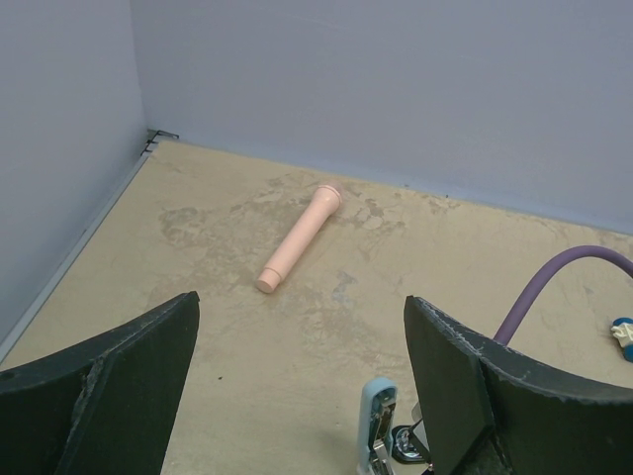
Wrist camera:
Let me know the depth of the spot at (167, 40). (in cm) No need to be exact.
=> 61 cm
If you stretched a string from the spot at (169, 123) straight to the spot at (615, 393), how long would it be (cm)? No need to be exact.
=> 77 cm
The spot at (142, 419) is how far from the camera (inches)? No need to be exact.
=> 4 in
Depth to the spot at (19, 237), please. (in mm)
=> 442 mm
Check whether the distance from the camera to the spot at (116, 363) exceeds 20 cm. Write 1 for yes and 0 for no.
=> 0
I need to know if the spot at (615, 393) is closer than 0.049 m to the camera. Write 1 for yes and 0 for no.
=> 0
